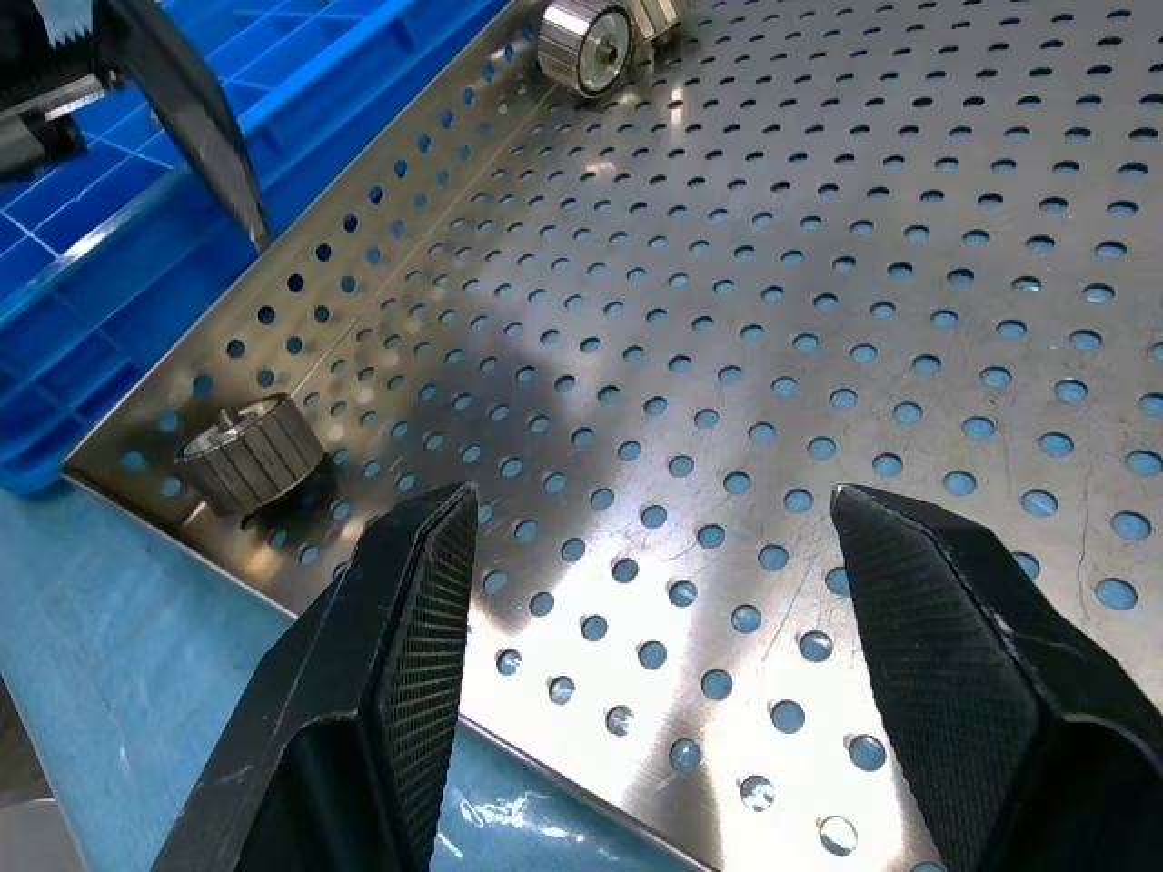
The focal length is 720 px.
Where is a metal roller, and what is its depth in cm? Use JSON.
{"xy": [260, 449], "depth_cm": 19.8}
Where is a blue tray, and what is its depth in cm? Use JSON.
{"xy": [119, 246], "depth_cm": 23.0}
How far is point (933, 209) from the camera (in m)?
0.204
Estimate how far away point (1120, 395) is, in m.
0.154
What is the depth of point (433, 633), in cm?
7.9
